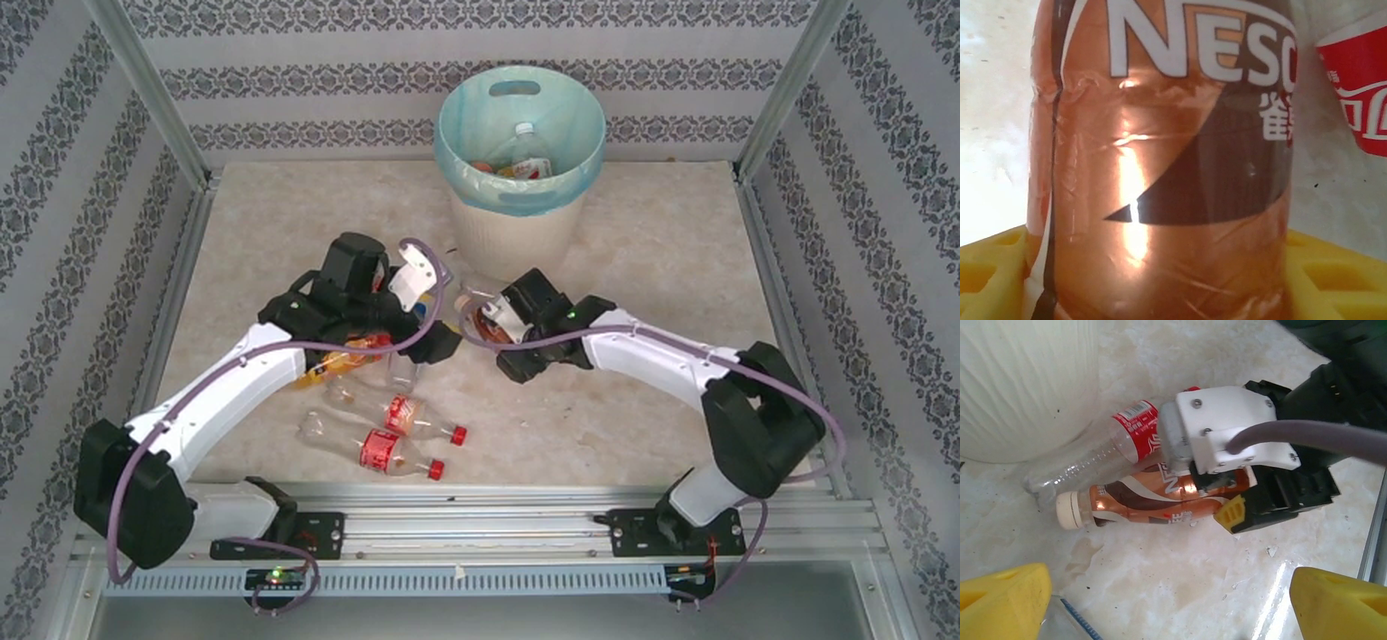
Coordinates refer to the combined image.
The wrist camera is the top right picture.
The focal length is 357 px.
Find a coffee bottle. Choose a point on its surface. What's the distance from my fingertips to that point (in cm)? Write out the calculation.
Where the fingertips would meet: pixel (1151, 242), depth ≈ 9.3 cm
Coffee bottle: pixel (1159, 113), depth ≈ 6.0 cm
Forward = object depth − fingertip depth = 6.0 − 9.3 = -3.3 cm
Right of the fingertips ≈ 0.1 cm
Down from the fingertips ≈ -3.5 cm
Total distance = √(forward² + right² + down²) = √((-3.3)² + 0.1² + (-3.5)²) = 4.8 cm
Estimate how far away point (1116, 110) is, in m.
0.060
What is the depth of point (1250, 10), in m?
0.066
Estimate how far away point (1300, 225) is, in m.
0.163
